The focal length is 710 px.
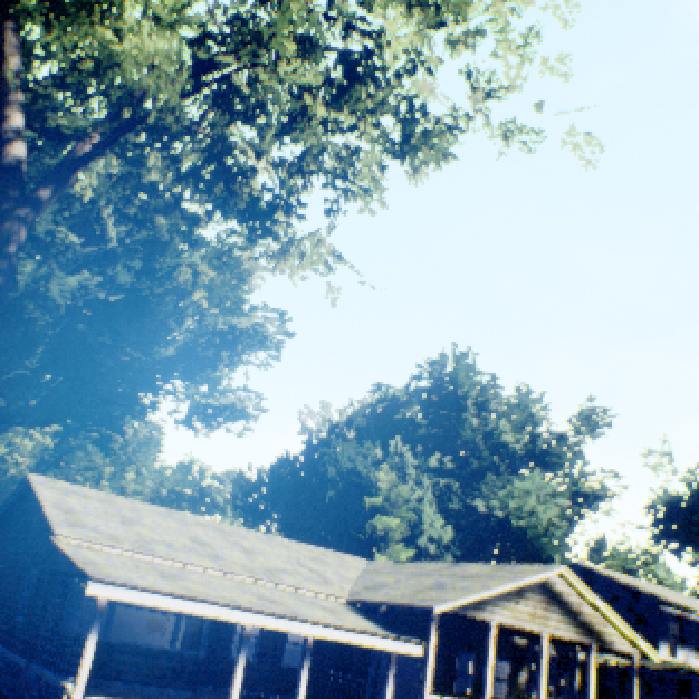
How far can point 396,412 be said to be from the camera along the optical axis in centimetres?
6662

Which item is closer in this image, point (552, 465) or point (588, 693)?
point (588, 693)

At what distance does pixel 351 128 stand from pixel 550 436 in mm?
60877

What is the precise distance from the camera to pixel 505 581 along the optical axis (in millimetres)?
23135

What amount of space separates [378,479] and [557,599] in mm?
28000

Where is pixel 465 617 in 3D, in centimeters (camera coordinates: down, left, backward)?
(882, -372, -2355)

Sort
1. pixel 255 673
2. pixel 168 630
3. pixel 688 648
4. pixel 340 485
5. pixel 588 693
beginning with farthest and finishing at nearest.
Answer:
pixel 340 485
pixel 688 648
pixel 168 630
pixel 588 693
pixel 255 673

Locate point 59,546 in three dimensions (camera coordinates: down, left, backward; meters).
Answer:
(5.37, 7.94, -18.87)

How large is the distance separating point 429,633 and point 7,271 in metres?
16.4

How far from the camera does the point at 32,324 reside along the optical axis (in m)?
44.8

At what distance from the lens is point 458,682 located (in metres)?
32.7

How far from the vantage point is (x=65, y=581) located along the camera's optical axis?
795 inches

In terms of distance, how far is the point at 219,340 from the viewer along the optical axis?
50.1m

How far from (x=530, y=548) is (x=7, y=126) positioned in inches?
2053

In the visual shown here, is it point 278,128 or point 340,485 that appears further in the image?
point 340,485

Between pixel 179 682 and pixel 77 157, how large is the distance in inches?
610

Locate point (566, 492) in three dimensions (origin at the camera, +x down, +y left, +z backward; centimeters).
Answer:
(1172, -1739, -5916)

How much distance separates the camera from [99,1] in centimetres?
1539

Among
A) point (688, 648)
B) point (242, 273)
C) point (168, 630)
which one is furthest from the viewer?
point (242, 273)

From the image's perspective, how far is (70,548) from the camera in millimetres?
18919

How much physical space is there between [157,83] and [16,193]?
9.65 feet

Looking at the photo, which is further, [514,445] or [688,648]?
[514,445]

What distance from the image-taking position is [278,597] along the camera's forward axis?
21328 mm
